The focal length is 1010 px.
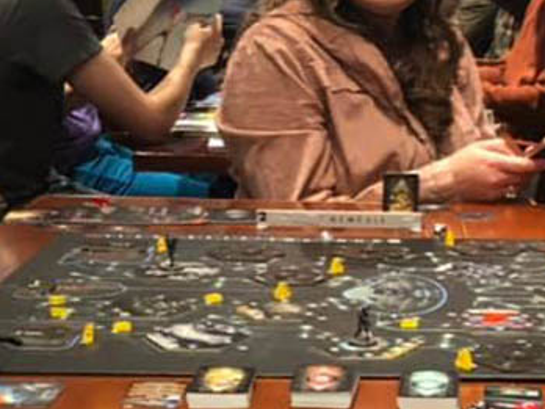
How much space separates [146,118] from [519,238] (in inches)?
47.2

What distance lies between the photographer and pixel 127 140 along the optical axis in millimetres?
3580

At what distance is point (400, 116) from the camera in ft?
6.90

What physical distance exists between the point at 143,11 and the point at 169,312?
173 centimetres

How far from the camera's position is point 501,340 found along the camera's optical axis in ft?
3.68

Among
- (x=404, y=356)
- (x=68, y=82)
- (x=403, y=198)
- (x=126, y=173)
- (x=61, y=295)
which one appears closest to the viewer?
(x=404, y=356)

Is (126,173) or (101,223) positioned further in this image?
(126,173)

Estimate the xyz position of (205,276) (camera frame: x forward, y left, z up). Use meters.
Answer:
(1.41, 0.09, -0.10)

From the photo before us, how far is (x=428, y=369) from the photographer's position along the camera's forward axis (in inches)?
41.1

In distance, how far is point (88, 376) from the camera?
108cm

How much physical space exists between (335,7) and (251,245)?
72cm

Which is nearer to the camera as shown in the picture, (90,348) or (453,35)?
(90,348)

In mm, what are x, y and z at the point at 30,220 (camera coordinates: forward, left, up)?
(1785, 408, -27)

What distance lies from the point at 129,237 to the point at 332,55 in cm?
65

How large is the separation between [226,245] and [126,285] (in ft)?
0.76

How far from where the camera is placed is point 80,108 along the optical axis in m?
3.31

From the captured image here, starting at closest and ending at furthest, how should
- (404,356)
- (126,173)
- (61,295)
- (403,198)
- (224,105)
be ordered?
(404,356) < (61,295) < (403,198) < (224,105) < (126,173)

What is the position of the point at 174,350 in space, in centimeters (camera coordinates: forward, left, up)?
(113, 11, -16)

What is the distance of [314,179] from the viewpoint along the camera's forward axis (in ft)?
6.60

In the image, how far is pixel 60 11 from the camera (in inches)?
95.9

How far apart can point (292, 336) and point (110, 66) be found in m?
1.44

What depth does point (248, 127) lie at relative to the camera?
2.05 meters

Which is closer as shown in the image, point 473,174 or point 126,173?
point 473,174
